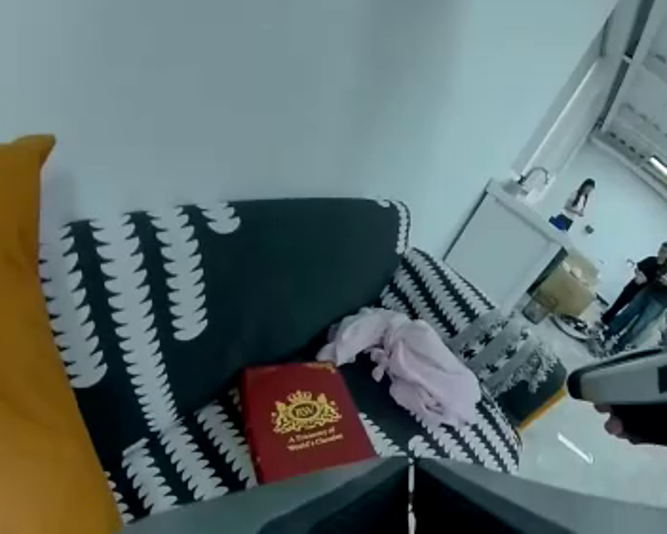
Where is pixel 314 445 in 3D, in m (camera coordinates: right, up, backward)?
(-0.038, -0.251, -0.367)

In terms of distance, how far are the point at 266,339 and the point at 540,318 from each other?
8.052ft

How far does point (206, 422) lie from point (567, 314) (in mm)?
3086

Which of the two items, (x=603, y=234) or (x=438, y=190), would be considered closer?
(x=438, y=190)

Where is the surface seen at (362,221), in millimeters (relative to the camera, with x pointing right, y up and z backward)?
(58, 97, -613)

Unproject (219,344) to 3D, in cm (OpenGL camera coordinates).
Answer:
(-16.8, -10.7, -41.0)

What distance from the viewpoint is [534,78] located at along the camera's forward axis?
0.875m

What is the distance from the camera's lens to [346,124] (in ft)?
1.628

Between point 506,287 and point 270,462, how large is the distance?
1.384m

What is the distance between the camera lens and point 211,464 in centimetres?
35.7

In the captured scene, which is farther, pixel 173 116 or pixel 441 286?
pixel 441 286

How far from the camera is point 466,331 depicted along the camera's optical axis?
0.635 m

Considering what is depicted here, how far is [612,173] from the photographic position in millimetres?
3351

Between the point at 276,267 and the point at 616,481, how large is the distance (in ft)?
6.612

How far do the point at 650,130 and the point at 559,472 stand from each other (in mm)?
4837

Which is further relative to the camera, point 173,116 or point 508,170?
point 508,170

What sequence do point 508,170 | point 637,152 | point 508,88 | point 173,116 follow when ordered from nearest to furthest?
point 173,116 → point 508,88 → point 508,170 → point 637,152

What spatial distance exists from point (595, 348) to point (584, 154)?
11.665ft

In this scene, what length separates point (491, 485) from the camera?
61mm

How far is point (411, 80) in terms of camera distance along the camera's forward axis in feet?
1.710

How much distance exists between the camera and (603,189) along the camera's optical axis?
137.31 inches

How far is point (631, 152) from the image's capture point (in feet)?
10.154

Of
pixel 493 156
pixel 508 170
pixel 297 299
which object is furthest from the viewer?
pixel 508 170
